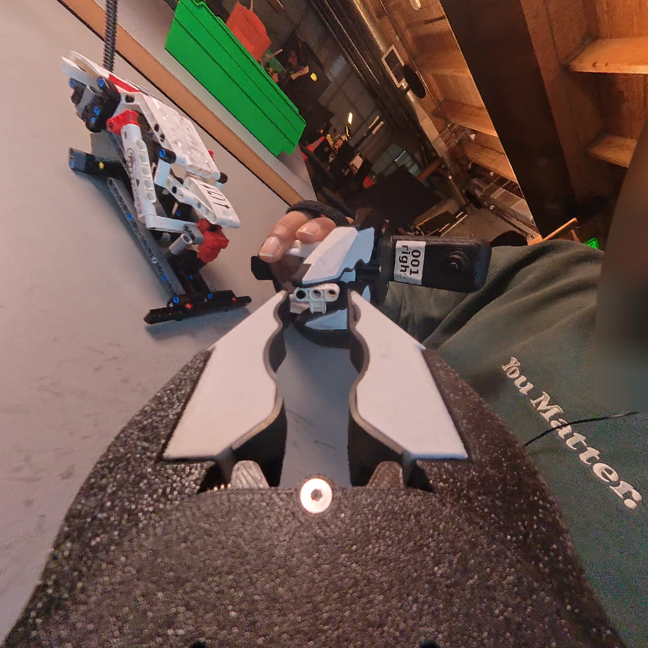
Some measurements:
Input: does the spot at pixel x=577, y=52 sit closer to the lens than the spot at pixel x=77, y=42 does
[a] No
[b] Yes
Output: [a]
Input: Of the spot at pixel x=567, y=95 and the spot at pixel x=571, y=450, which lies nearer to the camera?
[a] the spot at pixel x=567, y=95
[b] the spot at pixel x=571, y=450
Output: [b]
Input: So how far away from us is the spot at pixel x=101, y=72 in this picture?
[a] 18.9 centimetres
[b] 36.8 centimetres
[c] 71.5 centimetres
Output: [a]
